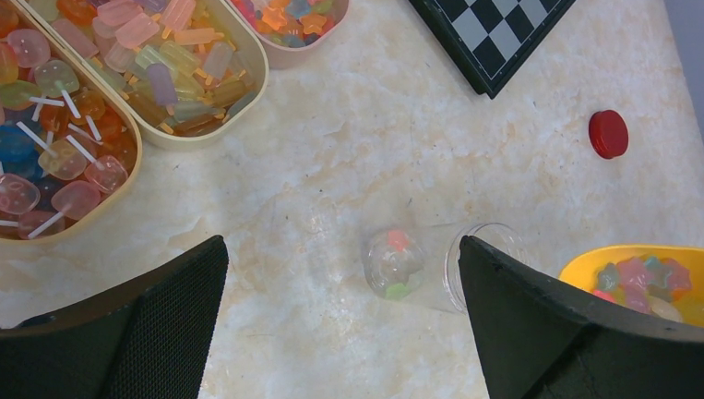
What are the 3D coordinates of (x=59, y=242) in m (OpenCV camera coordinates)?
(-0.189, 0.028, 0.251)

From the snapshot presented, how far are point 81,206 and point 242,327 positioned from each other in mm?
137

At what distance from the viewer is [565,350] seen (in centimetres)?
8.0

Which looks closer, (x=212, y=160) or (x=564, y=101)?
(x=212, y=160)

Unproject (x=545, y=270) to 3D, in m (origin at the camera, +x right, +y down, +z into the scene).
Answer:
(0.217, 0.079, 0.450)

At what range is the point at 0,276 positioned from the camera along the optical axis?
23.6 centimetres

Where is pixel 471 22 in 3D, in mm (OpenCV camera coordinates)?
(124, -184, 414)

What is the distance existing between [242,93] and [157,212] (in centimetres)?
10.4

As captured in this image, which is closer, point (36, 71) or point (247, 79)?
point (36, 71)

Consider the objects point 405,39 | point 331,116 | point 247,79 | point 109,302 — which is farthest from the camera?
point 405,39

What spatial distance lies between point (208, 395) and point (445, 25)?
0.385m

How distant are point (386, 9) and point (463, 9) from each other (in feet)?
0.278

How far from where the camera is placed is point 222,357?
0.945 ft

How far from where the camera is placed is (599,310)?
0.082m

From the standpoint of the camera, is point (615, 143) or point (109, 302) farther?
point (615, 143)

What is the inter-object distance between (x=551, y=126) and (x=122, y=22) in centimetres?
45.5

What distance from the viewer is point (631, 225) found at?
0.535 metres

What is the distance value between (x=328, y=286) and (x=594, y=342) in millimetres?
272

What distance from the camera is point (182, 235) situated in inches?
11.23

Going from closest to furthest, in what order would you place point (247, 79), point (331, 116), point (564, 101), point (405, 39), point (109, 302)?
1. point (109, 302)
2. point (247, 79)
3. point (331, 116)
4. point (405, 39)
5. point (564, 101)

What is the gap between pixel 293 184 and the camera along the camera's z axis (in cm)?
32.8

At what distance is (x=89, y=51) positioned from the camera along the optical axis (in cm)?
24.5

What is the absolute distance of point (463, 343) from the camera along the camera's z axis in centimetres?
38.7
